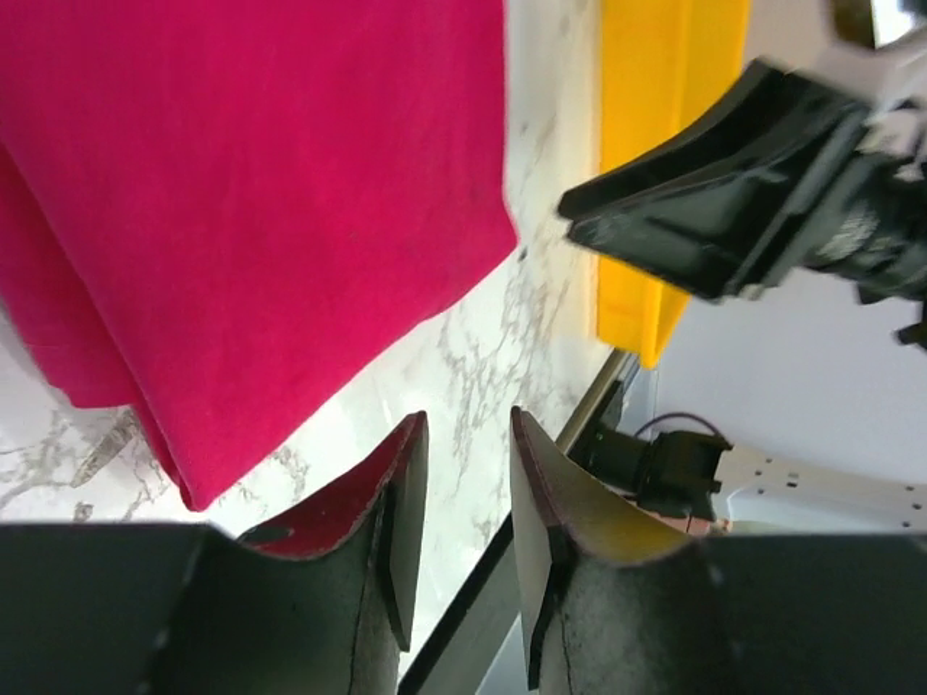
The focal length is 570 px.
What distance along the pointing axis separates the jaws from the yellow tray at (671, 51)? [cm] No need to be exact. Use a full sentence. Along the gripper's pointing direction, the yellow tray at (671, 51) lies ahead of the fingertips by 33 cm.
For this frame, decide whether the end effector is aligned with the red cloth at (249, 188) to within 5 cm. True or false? False
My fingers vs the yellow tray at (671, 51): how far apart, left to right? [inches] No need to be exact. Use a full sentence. With respect to the gripper tips, the lateral displacement of the yellow tray at (671, 51) is 6 in to the right.
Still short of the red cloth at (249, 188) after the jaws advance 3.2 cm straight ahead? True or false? True
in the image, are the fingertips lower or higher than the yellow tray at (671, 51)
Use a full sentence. In the image, the fingertips appear lower than the yellow tray at (671, 51).
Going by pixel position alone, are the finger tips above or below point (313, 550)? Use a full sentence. In the camera image, the finger tips are above point (313, 550).
